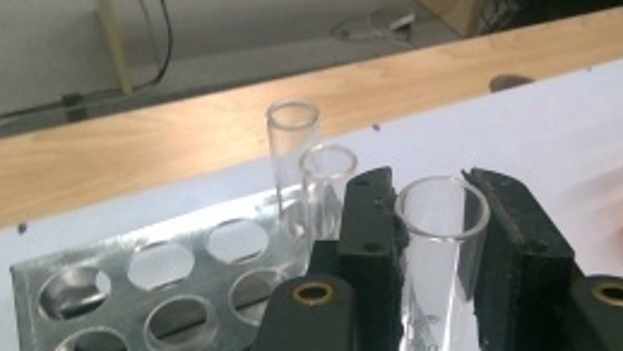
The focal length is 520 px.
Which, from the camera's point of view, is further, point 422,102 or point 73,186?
point 422,102

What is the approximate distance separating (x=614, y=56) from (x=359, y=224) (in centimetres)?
47.6

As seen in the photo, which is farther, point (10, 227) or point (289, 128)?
point (10, 227)

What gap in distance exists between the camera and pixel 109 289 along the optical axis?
15.3 cm

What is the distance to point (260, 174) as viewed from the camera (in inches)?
11.80

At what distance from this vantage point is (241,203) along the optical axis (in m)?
0.180

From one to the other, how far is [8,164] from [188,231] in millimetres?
219

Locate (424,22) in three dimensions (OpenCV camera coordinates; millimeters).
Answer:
(424, -567, 1940)

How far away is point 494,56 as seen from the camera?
0.452 m

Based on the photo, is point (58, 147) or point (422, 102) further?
point (422, 102)

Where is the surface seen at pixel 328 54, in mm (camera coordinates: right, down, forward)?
(61, -400, 1762)

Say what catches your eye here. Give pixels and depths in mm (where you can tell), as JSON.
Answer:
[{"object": "metal rack", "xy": [109, 304], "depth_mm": 150}, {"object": "clear glass test tube", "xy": [436, 289]}]

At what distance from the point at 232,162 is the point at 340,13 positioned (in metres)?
1.772

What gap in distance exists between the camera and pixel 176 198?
28.5cm

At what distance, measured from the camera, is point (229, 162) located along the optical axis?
339 mm

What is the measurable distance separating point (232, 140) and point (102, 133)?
3.27 inches

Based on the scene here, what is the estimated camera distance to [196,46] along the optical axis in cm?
177.6

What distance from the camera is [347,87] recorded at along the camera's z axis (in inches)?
16.08
